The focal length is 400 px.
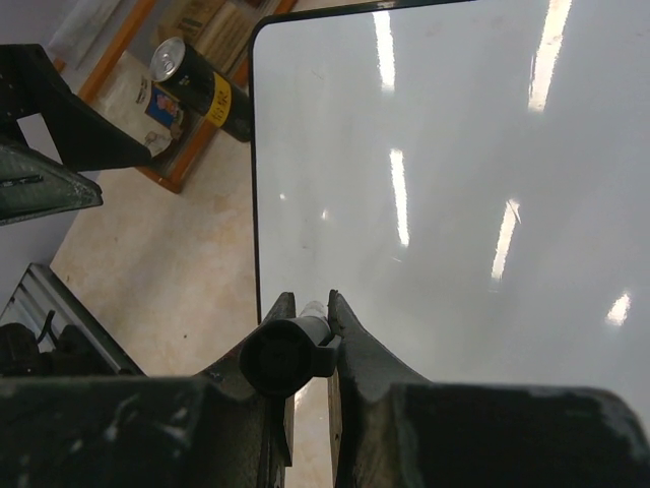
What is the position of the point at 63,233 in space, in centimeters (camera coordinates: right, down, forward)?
(-49.6, -2.7, 74.8)

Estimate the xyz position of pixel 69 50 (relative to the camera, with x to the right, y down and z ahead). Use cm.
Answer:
(-33.1, -25.5, 51.0)

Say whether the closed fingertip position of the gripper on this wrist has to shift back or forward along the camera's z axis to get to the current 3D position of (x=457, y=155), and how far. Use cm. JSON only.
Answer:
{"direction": "forward", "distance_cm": 9.2}

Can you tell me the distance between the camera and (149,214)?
0.607 metres

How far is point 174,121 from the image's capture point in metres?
0.572

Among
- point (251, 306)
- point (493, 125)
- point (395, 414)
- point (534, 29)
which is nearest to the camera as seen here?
point (395, 414)

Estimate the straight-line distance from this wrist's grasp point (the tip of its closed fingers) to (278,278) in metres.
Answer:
0.227

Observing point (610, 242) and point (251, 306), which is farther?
point (251, 306)

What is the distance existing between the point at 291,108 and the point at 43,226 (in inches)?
25.41

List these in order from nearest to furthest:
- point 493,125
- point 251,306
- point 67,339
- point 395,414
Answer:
point 395,414
point 493,125
point 251,306
point 67,339

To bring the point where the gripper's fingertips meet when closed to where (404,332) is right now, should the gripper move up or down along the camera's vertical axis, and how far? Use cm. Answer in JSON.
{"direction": "down", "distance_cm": 4.5}

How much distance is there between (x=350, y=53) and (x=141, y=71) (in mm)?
383

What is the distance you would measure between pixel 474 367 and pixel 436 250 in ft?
0.282

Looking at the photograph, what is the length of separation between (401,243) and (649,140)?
0.146 metres

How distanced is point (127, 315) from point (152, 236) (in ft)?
0.391

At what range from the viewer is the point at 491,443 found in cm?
3.1

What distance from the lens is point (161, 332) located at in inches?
20.52

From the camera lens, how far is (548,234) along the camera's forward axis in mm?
222

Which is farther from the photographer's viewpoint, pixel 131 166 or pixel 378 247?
pixel 131 166

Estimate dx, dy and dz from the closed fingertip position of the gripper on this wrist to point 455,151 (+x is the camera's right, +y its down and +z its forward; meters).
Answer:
(0.083, -0.078, 0.092)

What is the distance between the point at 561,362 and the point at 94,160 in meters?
0.378

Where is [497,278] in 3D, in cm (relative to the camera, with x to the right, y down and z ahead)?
(10.7, 1.9, 24.7)

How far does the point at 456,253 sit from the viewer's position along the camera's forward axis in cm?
25.9

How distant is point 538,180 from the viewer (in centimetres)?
21.8

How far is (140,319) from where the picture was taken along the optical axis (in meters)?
0.548

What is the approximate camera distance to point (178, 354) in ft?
1.630
